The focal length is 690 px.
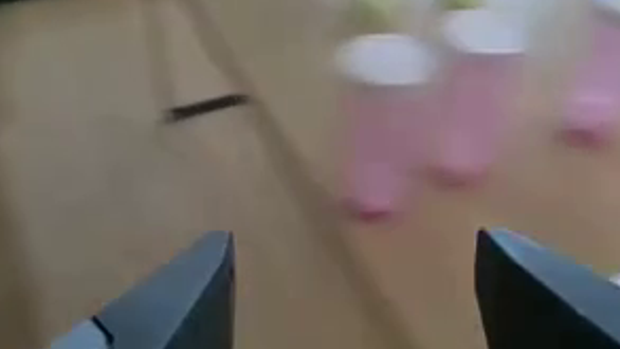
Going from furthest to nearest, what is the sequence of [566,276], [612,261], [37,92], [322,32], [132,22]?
[132,22] > [37,92] > [322,32] > [612,261] > [566,276]

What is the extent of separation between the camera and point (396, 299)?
21.9 centimetres

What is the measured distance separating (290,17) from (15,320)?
0.729ft

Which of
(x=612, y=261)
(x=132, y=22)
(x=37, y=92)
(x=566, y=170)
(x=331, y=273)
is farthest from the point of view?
(x=132, y=22)

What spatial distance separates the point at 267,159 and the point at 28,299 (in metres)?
0.177

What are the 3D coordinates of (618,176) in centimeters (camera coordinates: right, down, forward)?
(12.1, 0.1, 27.1)

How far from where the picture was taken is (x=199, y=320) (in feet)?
0.262

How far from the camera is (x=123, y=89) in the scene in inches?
20.62

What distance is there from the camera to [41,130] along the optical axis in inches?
19.20

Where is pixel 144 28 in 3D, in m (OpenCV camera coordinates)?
(-0.143, -0.126, 0.585)

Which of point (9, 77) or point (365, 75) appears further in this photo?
point (9, 77)

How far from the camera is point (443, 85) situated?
23.1 cm

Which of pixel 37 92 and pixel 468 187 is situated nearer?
pixel 468 187

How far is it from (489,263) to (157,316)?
4.9cm

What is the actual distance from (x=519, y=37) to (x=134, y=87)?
36.8 centimetres

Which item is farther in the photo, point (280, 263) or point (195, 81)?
point (195, 81)

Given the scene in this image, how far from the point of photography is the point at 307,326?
38.4 centimetres

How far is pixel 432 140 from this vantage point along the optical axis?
26.1 cm

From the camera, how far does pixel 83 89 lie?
1.711ft

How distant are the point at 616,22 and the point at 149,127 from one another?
34.1 cm

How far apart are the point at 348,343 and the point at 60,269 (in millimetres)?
172

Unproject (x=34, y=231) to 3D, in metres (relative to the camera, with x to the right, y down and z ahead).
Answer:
(-0.169, 0.035, 0.421)

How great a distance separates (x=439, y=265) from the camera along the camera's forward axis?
22.9 cm
